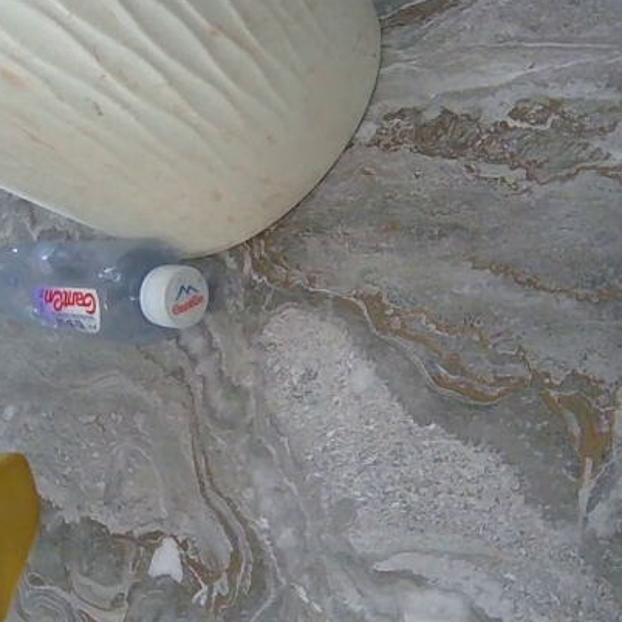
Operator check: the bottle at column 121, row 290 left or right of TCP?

left

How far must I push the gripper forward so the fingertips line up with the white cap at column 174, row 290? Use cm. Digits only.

19.4

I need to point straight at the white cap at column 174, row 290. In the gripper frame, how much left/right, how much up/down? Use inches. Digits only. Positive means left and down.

(+3.0, +2.9)

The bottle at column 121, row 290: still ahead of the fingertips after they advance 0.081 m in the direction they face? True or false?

True.

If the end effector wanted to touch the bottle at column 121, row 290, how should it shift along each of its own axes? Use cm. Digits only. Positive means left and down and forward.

(+10.4, +7.5, +19.7)

